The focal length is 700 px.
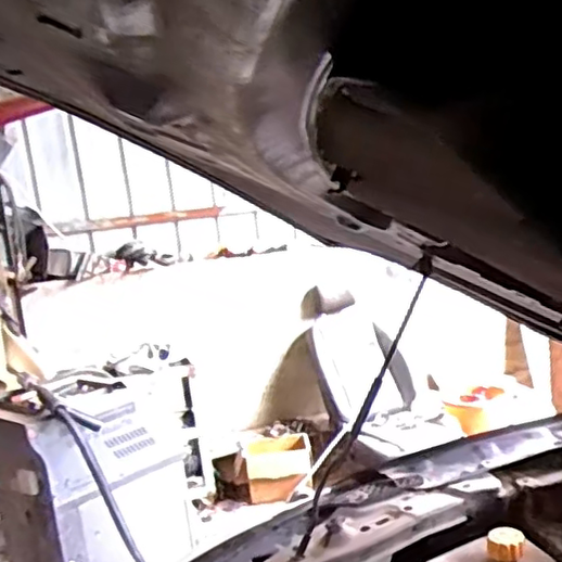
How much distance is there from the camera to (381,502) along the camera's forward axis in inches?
41.63

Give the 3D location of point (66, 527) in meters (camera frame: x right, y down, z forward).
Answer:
(-0.654, 0.762, 2.146)

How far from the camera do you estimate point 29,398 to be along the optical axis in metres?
2.171

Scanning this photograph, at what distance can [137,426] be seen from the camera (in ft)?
7.595

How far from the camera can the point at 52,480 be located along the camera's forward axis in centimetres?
209.6

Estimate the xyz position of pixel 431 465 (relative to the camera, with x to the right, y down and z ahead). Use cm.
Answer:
(25.6, 31.7, 115.9)

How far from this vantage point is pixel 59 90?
2.375ft

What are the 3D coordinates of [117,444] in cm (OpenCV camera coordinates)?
(-51.6, 52.5, 223.8)

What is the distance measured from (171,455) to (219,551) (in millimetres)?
1517

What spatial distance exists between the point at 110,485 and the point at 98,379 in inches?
14.55

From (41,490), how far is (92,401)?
31.5cm

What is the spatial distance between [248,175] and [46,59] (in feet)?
0.858

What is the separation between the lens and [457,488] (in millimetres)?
1079

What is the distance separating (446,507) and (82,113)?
2.398 ft

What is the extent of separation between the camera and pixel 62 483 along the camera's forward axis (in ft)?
6.948

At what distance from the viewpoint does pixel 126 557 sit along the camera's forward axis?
7.663ft

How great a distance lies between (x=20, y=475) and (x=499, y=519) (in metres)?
1.597

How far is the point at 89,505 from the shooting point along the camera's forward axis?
2170 millimetres
